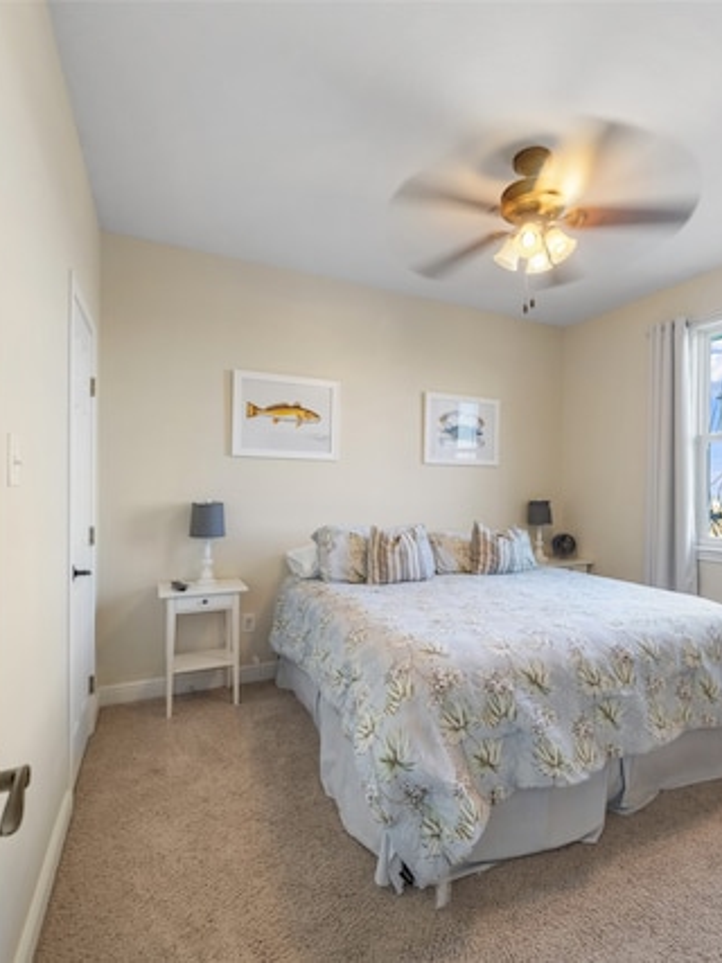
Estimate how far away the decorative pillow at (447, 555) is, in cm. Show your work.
Edge pixels: (430, 547), (472, 547)
Physical span ≈ 27.9 cm
Span in the image = 472 − 430 = 42 px
Focal length ≈ 530 px
Distance from the camera = focal length × physical span / span in the image = 530 × 27.9 / 42 = 352.1 cm
